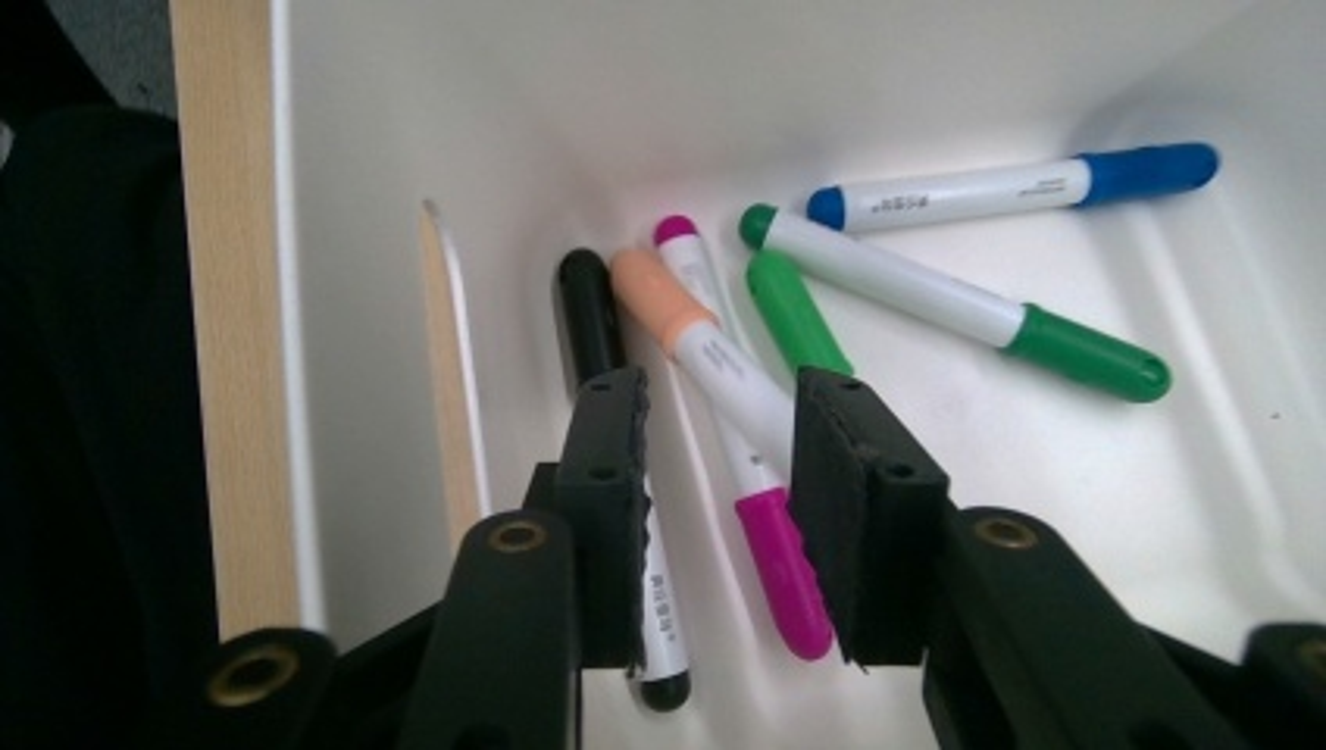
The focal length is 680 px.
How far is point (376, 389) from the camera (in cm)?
8.5
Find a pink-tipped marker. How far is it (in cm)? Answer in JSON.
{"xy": [683, 248], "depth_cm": 21.2}
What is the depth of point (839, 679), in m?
0.197
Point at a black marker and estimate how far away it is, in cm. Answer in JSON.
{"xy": [589, 320], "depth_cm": 19.9}
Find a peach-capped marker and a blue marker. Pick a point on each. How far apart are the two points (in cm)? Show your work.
Peach-capped marker: pixel (698, 335), depth ~ 19.6 cm
Blue marker: pixel (999, 185), depth ~ 21.5 cm
Gap across the image ~ 10.8 cm
Depth gap = 21.5 - 19.6 = 1.9 cm
Straight-line distance = sqrt(gap across the image**2 + depth gap**2) = sqrt(10.8**2 + 1.9**2) = 11.0 cm
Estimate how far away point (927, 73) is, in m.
0.187
